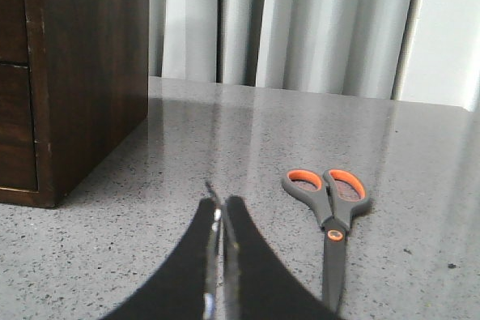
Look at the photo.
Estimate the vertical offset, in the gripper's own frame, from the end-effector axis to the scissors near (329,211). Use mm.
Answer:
down 115
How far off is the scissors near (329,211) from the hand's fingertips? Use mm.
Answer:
228
